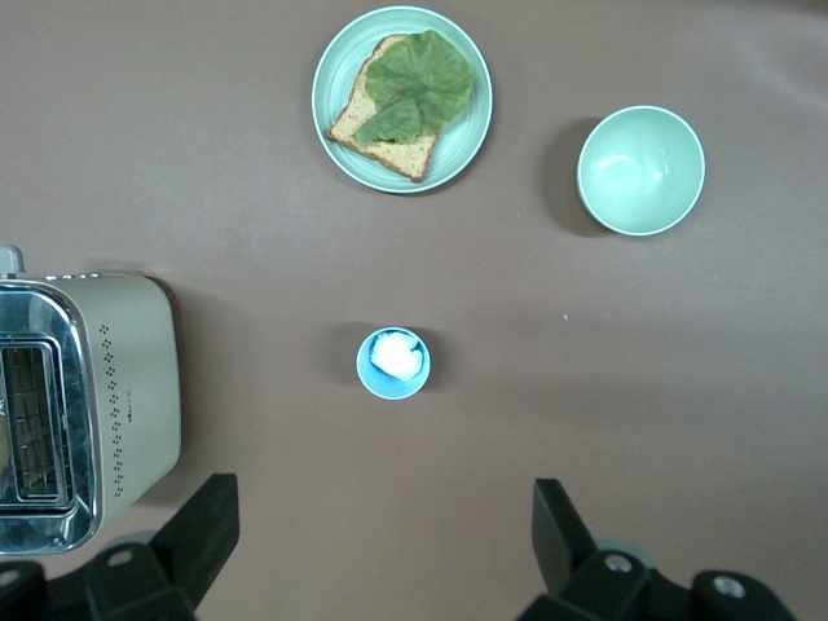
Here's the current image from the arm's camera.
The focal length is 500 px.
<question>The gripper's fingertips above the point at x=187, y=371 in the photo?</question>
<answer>no</answer>
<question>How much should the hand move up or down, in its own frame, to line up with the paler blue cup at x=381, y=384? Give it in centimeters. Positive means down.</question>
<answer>4.7</answer>
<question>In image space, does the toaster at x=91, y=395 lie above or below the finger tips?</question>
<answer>above</answer>
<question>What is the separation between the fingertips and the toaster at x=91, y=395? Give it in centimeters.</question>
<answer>39.2</answer>
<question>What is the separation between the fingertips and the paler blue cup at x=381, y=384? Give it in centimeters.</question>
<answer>39.0</answer>
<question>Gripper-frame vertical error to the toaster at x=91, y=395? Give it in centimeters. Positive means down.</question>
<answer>3.2</answer>
